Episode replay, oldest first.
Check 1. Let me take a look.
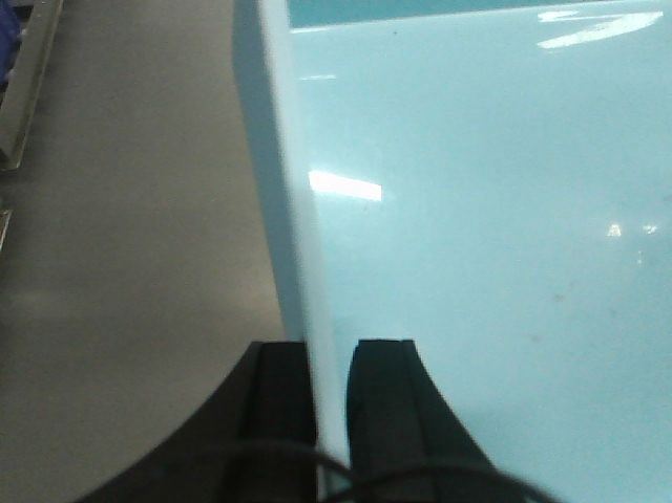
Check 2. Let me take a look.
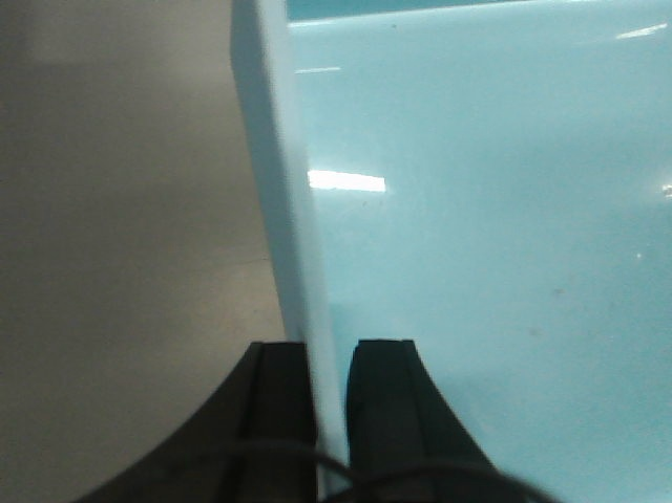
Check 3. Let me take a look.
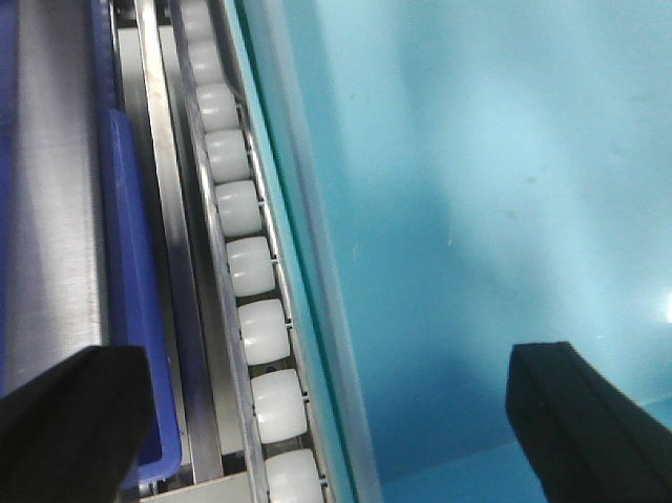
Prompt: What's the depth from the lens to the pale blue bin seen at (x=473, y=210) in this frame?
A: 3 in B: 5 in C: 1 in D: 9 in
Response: D

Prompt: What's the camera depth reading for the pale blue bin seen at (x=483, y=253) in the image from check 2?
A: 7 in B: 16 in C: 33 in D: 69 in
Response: A

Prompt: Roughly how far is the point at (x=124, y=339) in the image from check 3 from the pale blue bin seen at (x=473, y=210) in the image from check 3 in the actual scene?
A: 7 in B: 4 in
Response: A

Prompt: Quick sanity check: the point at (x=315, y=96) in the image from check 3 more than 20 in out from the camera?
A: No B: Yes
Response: A

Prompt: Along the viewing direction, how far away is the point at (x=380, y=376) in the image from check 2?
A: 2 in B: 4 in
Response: B

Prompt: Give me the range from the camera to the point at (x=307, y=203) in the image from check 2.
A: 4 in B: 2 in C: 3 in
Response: A

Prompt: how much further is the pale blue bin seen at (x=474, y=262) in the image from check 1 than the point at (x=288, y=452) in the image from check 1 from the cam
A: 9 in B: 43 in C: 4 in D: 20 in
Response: C

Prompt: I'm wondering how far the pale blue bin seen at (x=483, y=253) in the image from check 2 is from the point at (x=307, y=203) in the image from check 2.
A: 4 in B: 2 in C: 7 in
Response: A

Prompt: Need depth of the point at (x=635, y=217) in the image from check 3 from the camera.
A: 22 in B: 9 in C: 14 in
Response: B

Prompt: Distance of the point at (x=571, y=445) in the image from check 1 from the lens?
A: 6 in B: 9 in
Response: A

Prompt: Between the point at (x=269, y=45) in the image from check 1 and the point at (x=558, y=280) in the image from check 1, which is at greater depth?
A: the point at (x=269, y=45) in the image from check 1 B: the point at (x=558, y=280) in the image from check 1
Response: B

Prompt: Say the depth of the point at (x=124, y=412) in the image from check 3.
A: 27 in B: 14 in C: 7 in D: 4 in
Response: D

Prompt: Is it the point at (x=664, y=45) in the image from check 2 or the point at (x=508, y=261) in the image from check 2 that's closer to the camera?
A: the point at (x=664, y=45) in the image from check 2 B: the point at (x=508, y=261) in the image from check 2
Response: B

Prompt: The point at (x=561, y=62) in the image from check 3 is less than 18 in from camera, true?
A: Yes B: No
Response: A

